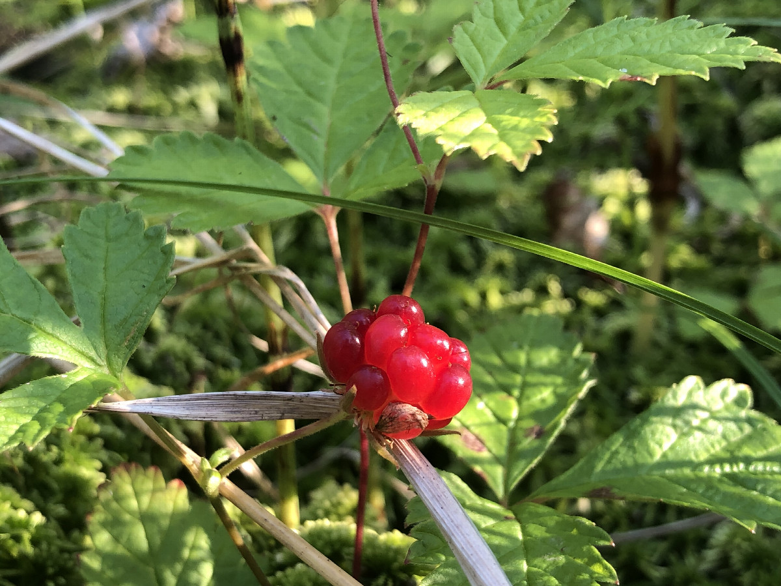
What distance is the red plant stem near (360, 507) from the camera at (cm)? 8.3 centimeters
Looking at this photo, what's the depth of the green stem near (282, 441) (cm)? 7.3 centimeters
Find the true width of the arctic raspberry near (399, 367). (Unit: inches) 0.5 inches
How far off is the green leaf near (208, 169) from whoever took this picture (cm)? 9.1 centimeters
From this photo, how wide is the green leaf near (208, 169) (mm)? 10 millimeters
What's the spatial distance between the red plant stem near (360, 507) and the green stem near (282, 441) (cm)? 1.5 centimeters
